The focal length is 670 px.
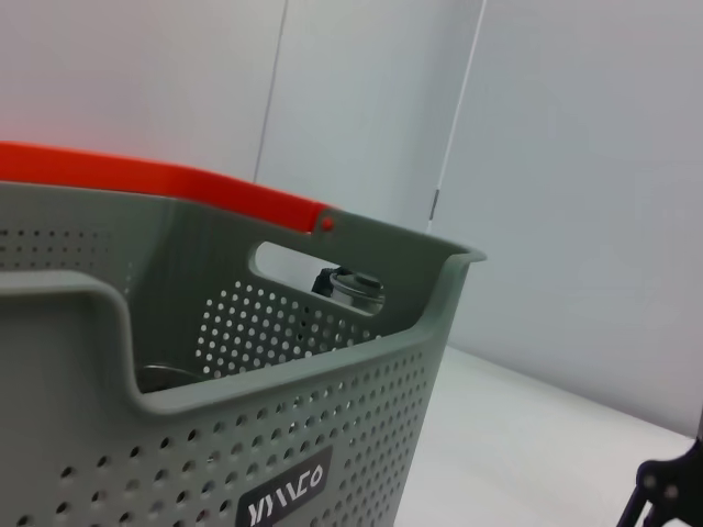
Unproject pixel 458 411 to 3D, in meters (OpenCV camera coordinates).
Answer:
(0.114, 0.144, 0.671)

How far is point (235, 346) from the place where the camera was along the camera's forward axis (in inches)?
19.20

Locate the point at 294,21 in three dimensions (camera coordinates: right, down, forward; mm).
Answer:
(-45, -222, 607)

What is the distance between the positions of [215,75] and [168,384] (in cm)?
24.7

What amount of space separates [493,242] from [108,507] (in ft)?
2.526

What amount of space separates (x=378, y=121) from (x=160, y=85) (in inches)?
13.30

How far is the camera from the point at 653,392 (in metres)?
0.814

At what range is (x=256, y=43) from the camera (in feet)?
1.874

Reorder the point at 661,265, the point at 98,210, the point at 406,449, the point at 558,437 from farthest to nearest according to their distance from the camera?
the point at 661,265
the point at 558,437
the point at 98,210
the point at 406,449

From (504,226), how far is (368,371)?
0.648 metres

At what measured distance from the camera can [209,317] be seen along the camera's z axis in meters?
0.496

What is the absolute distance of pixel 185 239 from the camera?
0.491 metres

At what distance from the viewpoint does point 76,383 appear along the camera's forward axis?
0.159 metres

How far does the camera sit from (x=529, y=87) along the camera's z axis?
0.871m

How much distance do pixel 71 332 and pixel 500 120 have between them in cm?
81.2

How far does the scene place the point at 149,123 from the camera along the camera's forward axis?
1.623ft

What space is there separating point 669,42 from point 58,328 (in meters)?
0.833

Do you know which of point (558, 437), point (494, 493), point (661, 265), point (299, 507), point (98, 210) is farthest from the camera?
point (661, 265)

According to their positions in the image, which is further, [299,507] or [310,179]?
[310,179]

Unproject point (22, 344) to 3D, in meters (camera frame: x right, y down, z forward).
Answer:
(-0.069, 0.016, 0.145)

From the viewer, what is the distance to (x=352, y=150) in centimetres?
75.0

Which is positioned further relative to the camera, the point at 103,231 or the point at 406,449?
the point at 103,231
